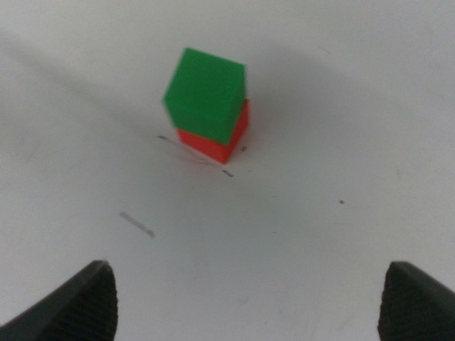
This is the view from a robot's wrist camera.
Say whether I should move up or down, in my camera's view, to point at the green cube seen at <204, 96>. Tell me briefly.
Looks like up.
How far away does the green cube seen at <204, 96> sit from the point where this was shot, in inches? Answer in a sentence.
It's about 13.1 in away.
Sideways, where's the green cube seen at <204, 96> compared to the fingertips, in inches? Answer in a sentence.
I'd say 0.9 in to the left.
